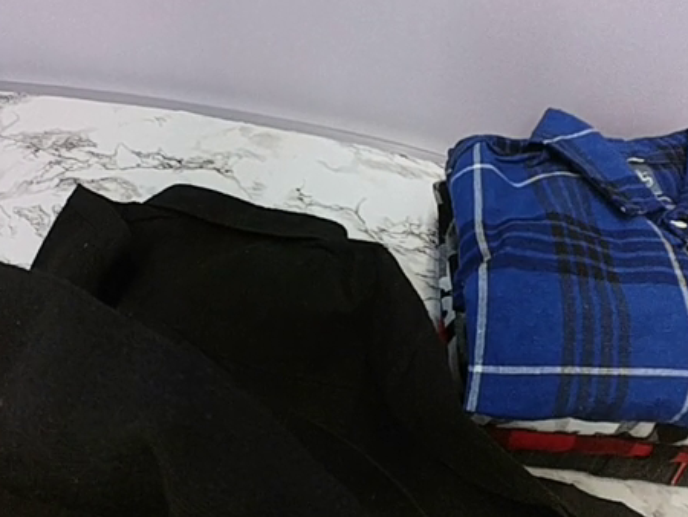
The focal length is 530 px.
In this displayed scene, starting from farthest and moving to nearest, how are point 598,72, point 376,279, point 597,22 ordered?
point 598,72 > point 597,22 > point 376,279

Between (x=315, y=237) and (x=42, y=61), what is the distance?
1.350ft

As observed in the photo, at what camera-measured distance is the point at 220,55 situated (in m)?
0.46

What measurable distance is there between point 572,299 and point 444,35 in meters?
0.27

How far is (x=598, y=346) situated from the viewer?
20.6 centimetres

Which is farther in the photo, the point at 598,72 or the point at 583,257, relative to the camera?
the point at 598,72

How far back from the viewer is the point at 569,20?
0.35m

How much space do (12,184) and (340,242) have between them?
12.56 inches

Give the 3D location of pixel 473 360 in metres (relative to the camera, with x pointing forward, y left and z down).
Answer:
(0.213, -0.054, 0.042)

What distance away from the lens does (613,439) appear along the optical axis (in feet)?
0.85

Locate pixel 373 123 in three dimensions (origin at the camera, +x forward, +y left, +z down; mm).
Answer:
(488, -29, -128)

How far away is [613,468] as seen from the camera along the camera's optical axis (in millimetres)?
287

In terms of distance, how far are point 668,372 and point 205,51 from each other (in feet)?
1.48

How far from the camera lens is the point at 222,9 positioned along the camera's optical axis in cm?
42.2

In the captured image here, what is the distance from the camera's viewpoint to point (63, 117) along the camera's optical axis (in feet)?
1.59

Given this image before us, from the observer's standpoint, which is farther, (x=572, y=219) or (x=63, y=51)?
(x=63, y=51)

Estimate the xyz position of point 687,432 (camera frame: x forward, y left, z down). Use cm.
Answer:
(23.6, -19.0, 9.1)

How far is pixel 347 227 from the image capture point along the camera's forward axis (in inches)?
16.41

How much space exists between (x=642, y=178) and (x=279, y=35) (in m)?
0.31

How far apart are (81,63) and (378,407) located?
47.7cm

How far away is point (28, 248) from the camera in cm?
38.2

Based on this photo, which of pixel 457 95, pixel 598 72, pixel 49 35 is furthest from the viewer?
pixel 49 35

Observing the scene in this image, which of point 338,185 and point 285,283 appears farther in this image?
point 338,185
